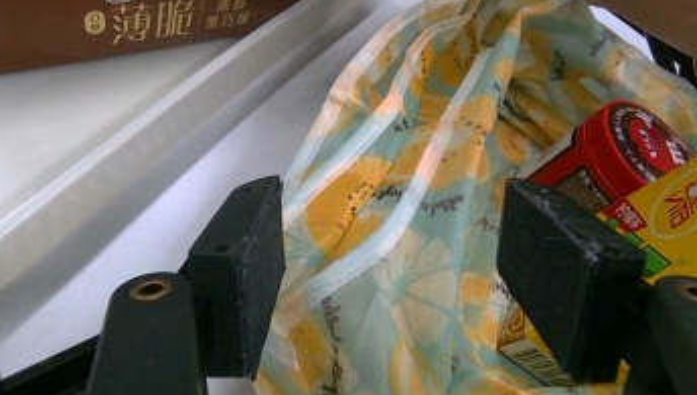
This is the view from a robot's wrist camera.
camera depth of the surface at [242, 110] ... 22.0 centimeters
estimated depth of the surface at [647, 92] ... 25.8 centimeters
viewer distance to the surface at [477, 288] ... 21.9 centimeters
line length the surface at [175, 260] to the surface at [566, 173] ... 19.3 centimeters
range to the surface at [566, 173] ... 22.7 centimeters
